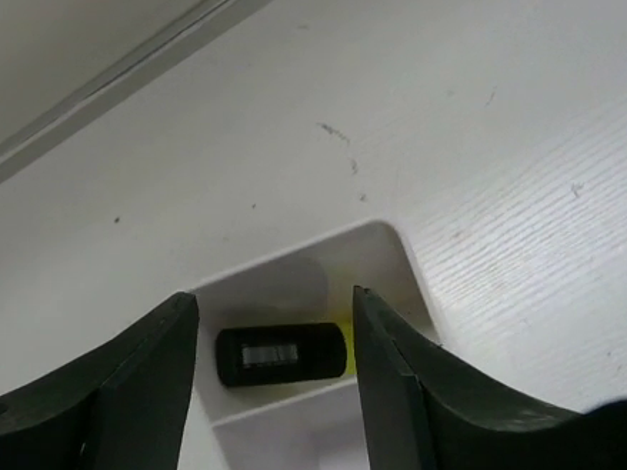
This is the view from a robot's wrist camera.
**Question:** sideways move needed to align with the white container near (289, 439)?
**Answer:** 0.3 cm to the right, roughly.

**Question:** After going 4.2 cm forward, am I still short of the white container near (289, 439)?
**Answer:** no

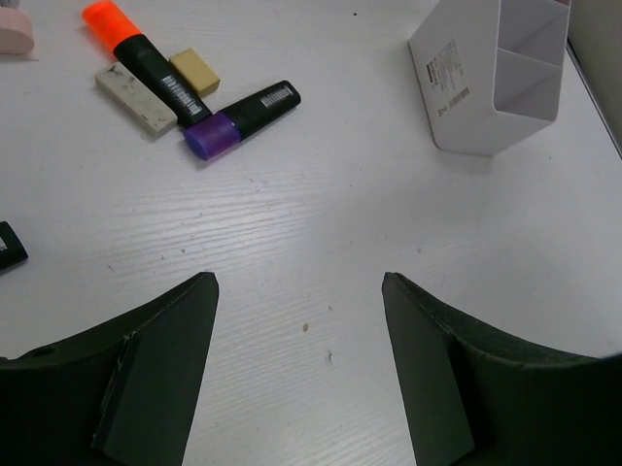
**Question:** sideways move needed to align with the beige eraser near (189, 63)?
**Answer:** 8.5 cm to the left, roughly.

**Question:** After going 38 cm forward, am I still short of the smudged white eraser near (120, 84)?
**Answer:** no

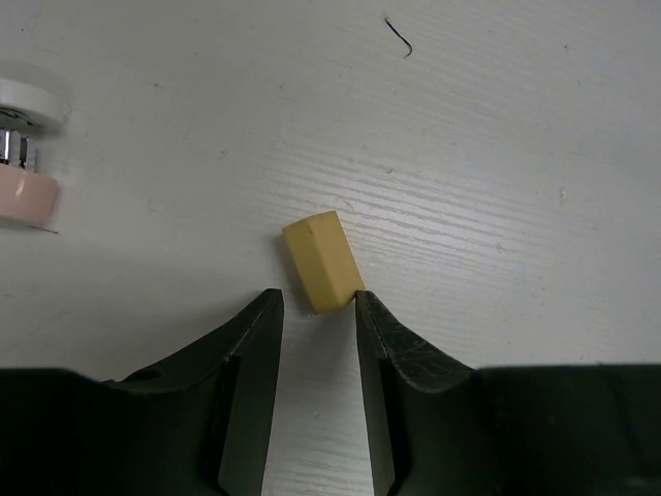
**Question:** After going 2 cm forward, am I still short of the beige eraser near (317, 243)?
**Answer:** no

